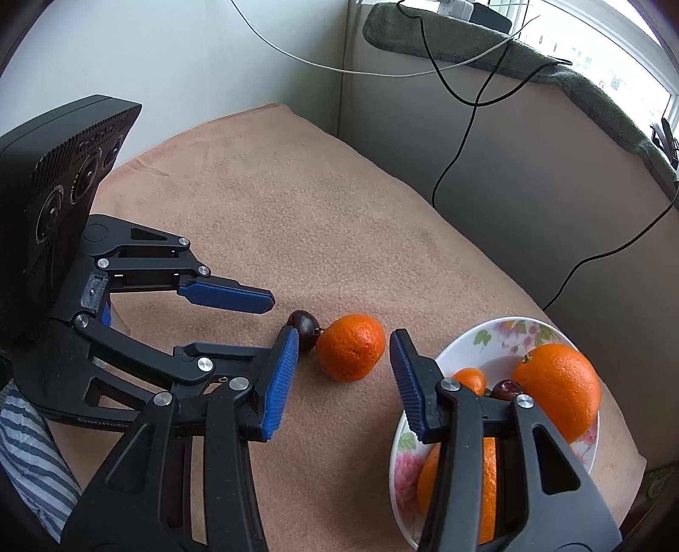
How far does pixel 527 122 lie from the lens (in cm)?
21.3

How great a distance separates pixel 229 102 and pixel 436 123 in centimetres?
30.9

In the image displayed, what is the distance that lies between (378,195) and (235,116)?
27.0 centimetres

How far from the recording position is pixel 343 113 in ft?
1.504

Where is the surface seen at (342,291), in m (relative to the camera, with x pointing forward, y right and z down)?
(0.186, 0.001, 0.016)

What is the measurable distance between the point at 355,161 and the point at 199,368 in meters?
0.254

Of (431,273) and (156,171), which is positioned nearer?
(431,273)

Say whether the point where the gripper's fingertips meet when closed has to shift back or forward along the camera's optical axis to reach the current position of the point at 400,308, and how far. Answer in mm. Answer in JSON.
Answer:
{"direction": "forward", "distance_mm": 53}

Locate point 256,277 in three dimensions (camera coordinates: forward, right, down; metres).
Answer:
(0.190, -0.064, 0.007)

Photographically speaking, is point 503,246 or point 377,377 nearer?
point 377,377

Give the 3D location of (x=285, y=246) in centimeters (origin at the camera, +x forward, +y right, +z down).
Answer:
(20.7, -4.5, -1.8)

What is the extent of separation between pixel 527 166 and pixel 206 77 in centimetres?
43.9

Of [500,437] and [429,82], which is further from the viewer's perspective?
[429,82]

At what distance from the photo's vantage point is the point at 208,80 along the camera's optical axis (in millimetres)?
260

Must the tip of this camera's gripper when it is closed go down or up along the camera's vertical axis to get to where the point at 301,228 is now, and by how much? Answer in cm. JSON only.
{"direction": "up", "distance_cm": 7.0}

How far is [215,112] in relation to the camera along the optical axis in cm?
30.9

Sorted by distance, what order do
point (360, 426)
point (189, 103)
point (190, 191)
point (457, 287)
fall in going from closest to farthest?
point (360, 426) < point (457, 287) < point (190, 191) < point (189, 103)

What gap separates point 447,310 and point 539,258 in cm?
22.7

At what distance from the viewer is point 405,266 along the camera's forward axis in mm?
203

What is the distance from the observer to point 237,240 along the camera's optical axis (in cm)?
20.7

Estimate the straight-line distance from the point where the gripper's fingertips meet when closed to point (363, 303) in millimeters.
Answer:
56

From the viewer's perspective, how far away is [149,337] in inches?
5.95

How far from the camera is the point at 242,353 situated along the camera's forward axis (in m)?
0.111

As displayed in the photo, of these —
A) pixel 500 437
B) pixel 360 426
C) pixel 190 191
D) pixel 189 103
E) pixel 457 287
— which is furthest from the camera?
pixel 189 103

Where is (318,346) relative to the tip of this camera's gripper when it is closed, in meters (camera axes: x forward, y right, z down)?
(0.015, -0.014, 0.008)

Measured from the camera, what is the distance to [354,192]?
0.245 meters

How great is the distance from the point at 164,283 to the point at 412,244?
0.187 meters
